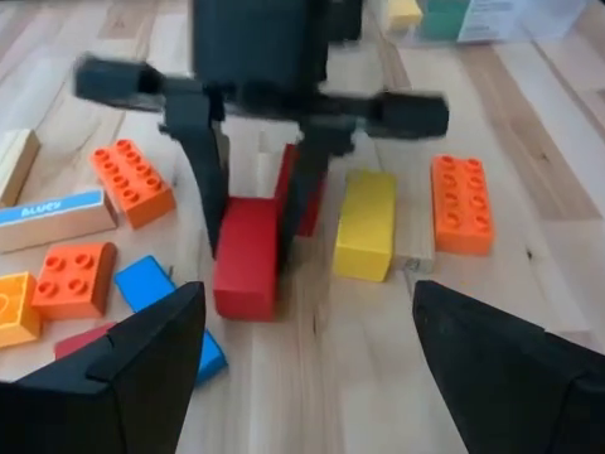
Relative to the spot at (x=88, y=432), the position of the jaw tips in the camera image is higher.
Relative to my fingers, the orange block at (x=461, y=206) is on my right.
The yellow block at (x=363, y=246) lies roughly 112 mm from the fingertips.
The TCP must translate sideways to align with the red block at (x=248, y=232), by 22 mm left.
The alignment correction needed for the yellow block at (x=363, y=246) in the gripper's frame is 38 mm right and 26 mm down.
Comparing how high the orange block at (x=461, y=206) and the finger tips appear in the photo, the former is higher.
